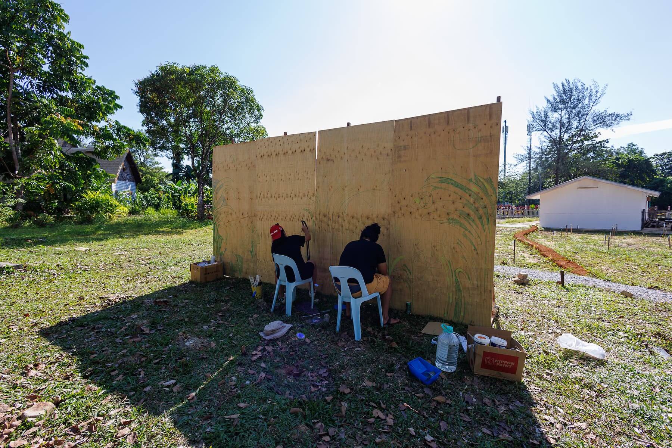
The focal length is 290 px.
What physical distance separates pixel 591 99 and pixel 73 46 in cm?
5192

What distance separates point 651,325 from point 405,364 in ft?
13.3

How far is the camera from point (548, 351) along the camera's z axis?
3.68 m

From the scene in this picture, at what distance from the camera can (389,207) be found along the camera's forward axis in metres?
4.91

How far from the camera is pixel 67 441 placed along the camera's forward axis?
2.28m

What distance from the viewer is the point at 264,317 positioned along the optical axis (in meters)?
4.75

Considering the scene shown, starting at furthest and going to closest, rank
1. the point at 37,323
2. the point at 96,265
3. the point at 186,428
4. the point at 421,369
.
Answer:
1. the point at 96,265
2. the point at 37,323
3. the point at 421,369
4. the point at 186,428

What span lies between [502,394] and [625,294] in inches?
195

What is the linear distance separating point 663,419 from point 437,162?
355 cm

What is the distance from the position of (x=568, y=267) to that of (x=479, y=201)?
6303 mm

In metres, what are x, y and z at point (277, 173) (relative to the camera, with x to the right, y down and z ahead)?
(-1.23, -1.07, 6.11)

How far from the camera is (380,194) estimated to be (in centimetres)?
498

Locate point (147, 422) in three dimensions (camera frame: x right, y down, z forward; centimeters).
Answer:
(-163, 172, 250)

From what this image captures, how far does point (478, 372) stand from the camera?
3.22 meters

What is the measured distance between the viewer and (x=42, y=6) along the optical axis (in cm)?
1380

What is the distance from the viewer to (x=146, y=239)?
12.2 m

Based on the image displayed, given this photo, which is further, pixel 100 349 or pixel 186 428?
pixel 100 349

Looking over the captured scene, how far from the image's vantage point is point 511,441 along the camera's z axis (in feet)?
7.73

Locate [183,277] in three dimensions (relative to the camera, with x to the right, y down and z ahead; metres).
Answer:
(-3.66, 1.30, 6.94)

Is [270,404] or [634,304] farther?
[634,304]

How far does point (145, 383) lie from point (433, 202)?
4.34 meters

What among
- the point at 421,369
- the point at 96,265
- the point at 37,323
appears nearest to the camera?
the point at 421,369

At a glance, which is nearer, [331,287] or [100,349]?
[100,349]
